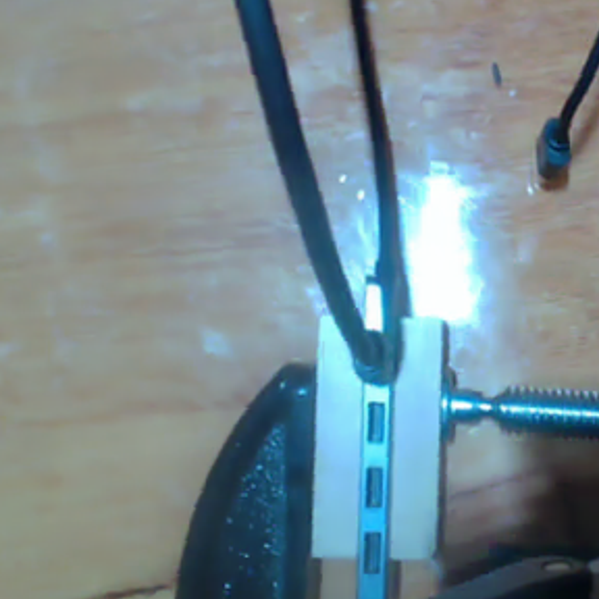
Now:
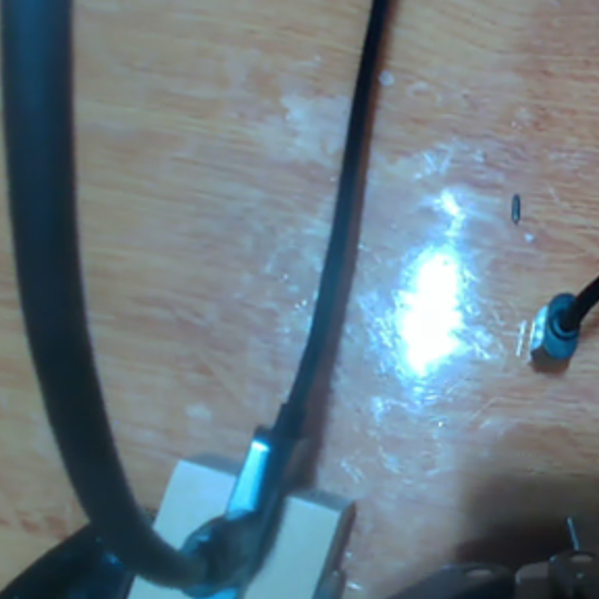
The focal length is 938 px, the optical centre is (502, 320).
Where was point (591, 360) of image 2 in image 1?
[584, 170]
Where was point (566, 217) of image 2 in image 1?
[535, 69]
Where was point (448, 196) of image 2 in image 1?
[443, 81]
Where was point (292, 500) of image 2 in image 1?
[405, 321]
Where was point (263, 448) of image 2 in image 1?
[375, 288]
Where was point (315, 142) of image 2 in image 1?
[334, 70]
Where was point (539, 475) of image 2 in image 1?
[571, 263]
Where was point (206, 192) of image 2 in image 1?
hidden
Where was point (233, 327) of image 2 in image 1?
hidden
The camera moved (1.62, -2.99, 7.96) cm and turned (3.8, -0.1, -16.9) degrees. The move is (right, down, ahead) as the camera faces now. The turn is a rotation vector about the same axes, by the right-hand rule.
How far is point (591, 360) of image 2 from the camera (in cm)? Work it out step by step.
In image 1: (584, 170)
Lens distortion: small
With the camera's turn undone = (584, 170) rotated by (-3.8, 0.1, 16.9) degrees = (616, 263)
Parallax in y = 263 - 360 = -97 px
Pixels from centre = 263 - 320 = -57 px
Depth = (focal length · move down - pixels from centre · move ahead) / parallax = (938 · (-2.99) - (-57) · 7.96) / (-97) = (-2804.62 - (-453.72)) / (-97) = -2350.9 / (-97) = 24.2 cm
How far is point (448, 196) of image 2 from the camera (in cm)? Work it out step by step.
In image 1: (443, 81)
Lens distortion: small
With the camera's turn undone = (443, 81) rotated by (-3.8, 0.1, 16.9) degrees = (507, 139)
Parallax in x = 507 - 448 = 59 px
Pixels from centre = 507 - 502 = 5 px
Depth = (focal length · move right - pixels from centre · move ahead) / parallax = (938 · 1.62 - 5 · 7.96) / 59 = (1519.56 - 39.8) / 59 = 1479.76 / 59 = 25.1 cm
